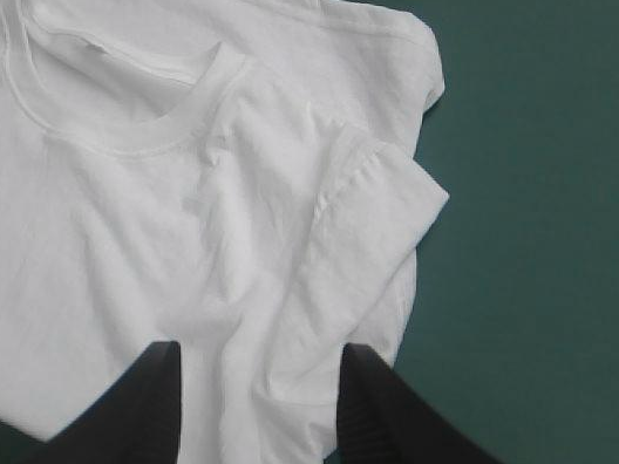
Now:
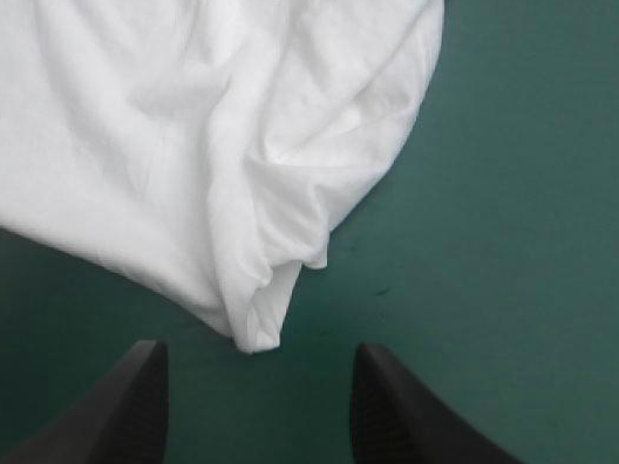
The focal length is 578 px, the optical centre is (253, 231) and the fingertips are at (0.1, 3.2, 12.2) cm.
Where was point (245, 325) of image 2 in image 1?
out of view
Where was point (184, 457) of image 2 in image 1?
out of view
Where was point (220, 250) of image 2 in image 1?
out of view
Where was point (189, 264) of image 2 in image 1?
out of view
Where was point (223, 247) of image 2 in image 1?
out of view
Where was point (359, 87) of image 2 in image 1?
[347, 331]
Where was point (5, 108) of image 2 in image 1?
[53, 329]
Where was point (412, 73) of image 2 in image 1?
[391, 319]
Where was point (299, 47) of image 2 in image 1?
[299, 291]
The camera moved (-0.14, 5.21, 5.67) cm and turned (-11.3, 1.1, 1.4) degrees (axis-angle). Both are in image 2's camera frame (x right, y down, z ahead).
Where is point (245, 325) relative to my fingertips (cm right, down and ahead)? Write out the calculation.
In image 1: out of view, so can't triangulate
Estimated depth ≈ 23.1 cm
Right of the camera = (x − centre x) × depth ÷ focal length = (245 − 253) × 23.1 ÷ 578 = -0.3 cm
Down from the camera = (y − centre y) × depth ÷ focal length = (325 − 231) × 23.1 ÷ 578 = 3.8 cm
Offset = (right, down, depth) − fingertips = (-0.3, 3.8, 23.1) − (0.1, 3.2, 12.2) = (-0.4, 0.6, 10.9) cm
Would closing now pinch that exact spot? no
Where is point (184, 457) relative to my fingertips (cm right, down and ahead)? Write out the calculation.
In image 1: out of view, so can't triangulate
Estimated depth ≈ 25.3 cm
Right of the camera = (x − centre x) × depth ÷ focal length = (184 − 253) × 25.3 ÷ 578 = -3.0 cm
Down from the camera = (y − centre y) × depth ÷ focal length = (457 − 231) × 25.3 ÷ 578 = 9.9 cm
Offset = (right, down, depth) − fingertips = (-3.0, 9.9, 25.3) − (0.1, 3.2, 12.2) = (-3.1, 6.7, 13.1) cm
Would closing now pinch that exact spot? no
